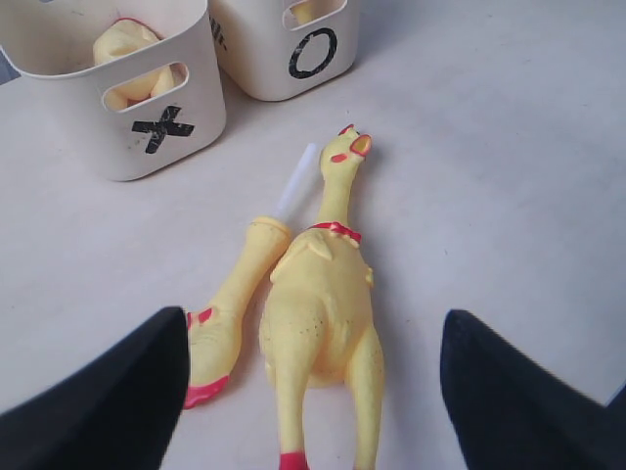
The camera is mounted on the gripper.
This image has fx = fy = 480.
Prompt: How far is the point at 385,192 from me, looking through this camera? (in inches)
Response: Estimated at 19.1 in.

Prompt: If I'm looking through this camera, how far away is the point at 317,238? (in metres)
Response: Looks like 0.383 m.

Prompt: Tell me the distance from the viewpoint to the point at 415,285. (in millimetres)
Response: Somewhere near 421 mm.

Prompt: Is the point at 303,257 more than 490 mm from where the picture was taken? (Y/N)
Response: N

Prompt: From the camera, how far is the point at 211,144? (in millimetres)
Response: 540 mm from the camera.

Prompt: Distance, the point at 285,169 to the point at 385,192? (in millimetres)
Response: roughly 110 mm

